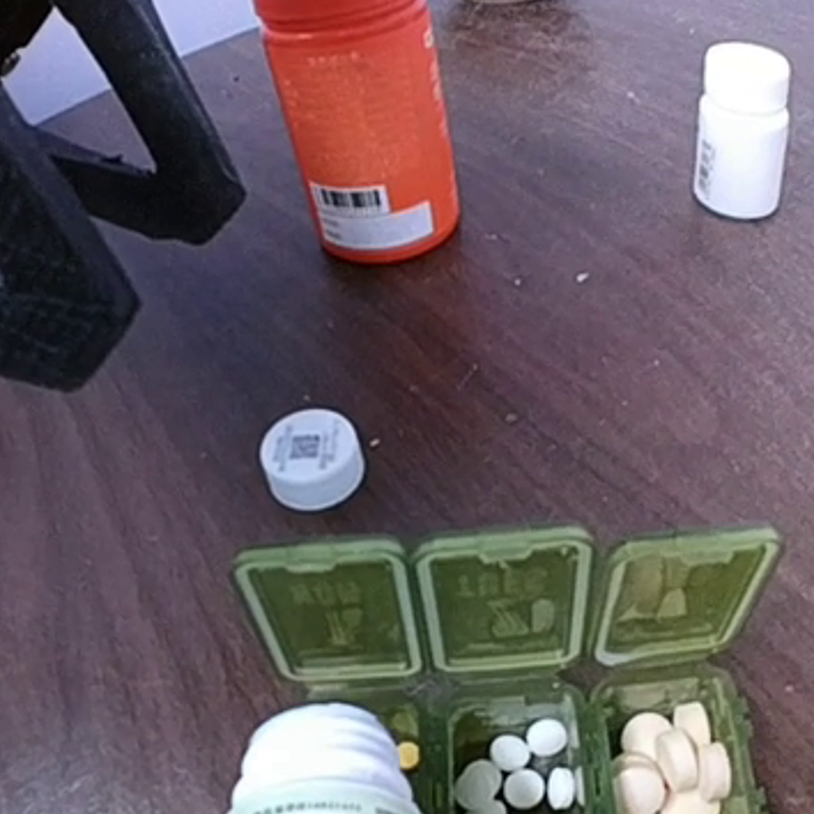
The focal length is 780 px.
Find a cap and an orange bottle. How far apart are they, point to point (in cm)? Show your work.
Cap: pixel (311, 449), depth ≈ 20.1 cm
Orange bottle: pixel (346, 24), depth ≈ 19.2 cm
Offset in the image plane ≈ 12.2 cm
Depth offset = 20.1 - 19.2 = 0.9 cm
Straight-line distance = sqrt(offset in the image plane^2 + depth offset^2) = sqrt(12.2^2 + 0.9^2) = 12.2 cm
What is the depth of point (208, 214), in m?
0.137
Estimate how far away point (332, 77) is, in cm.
20.6
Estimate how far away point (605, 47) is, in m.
0.351
